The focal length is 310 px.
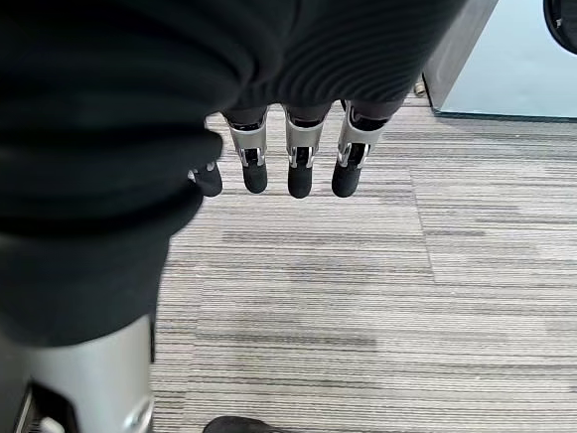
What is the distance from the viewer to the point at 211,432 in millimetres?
452

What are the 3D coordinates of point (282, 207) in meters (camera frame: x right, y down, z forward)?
(-0.013, -0.019, 0.678)

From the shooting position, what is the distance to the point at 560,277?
1.984 feet

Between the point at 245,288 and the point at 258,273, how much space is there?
38mm

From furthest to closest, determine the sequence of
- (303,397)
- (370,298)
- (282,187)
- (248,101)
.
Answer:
(282,187)
(370,298)
(303,397)
(248,101)

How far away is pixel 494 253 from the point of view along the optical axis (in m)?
0.629

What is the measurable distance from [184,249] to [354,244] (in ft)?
1.121

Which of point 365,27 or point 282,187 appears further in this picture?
point 282,187

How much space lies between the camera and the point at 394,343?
53.5 centimetres

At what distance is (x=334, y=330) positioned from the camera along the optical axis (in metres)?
0.544

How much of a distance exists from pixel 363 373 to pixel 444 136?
588mm

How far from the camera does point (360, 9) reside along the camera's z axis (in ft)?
0.212

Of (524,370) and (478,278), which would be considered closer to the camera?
(524,370)

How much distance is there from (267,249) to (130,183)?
0.578 meters

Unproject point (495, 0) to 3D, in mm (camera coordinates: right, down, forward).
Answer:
(375, -392, 606)

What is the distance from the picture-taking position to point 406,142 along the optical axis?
779mm

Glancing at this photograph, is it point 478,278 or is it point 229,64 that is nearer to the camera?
point 229,64

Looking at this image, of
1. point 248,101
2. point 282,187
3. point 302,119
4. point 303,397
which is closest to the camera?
point 248,101

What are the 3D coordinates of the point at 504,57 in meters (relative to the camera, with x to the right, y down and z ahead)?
(0.436, -0.320, 0.670)

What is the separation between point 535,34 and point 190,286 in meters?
0.806

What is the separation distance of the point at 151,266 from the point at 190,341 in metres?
0.532

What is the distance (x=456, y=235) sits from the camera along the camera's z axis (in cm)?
64.8

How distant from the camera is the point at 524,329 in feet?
1.813
